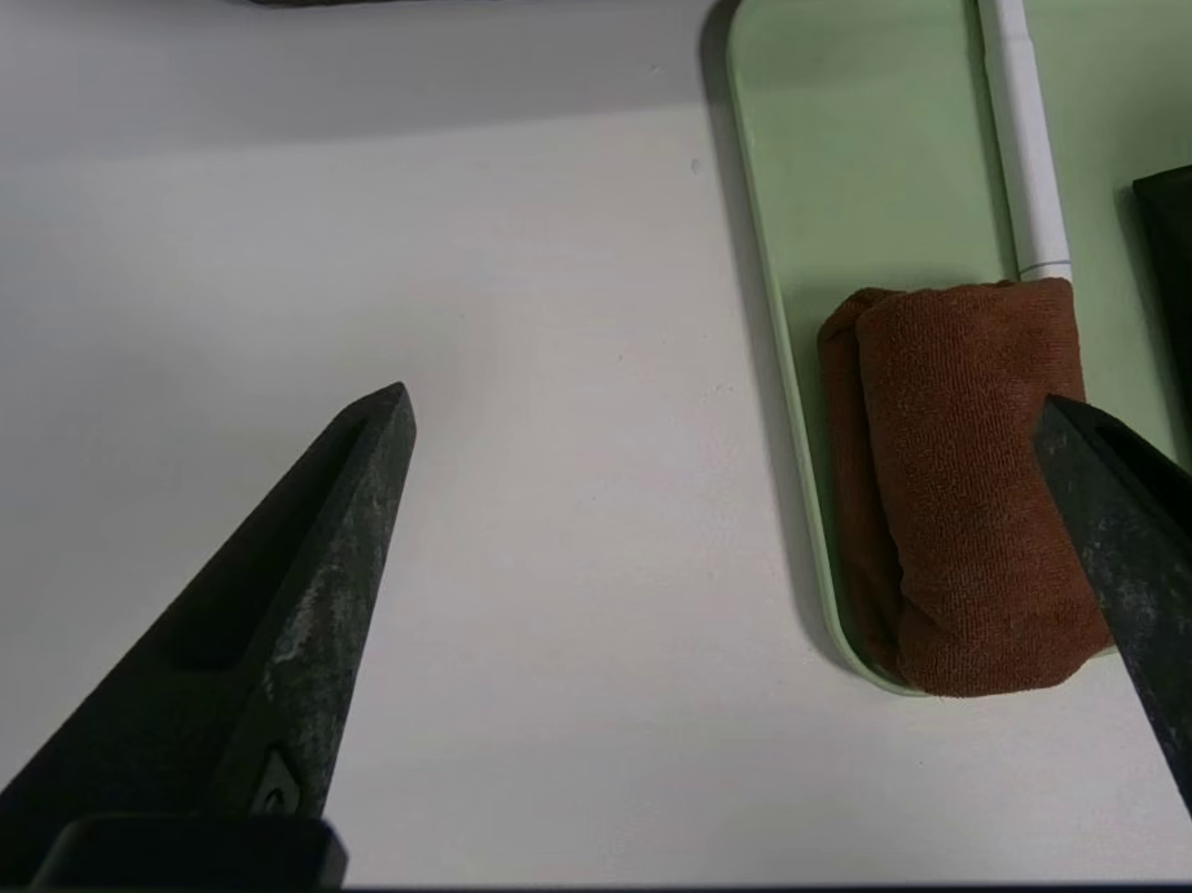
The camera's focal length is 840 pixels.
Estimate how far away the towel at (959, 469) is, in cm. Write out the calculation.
Actual span: about 12.5 cm
Endpoints: (940, 290), (985, 695)
Span in the image = sqrt((985 - 940)^2 + (695 - 290)^2) = 407 px
Distance = focal length * actual span / span in the image = 840 * 12.5 / 407 = 25.8 cm
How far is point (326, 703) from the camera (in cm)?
8.9
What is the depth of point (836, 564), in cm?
29.5
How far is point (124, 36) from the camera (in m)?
0.275
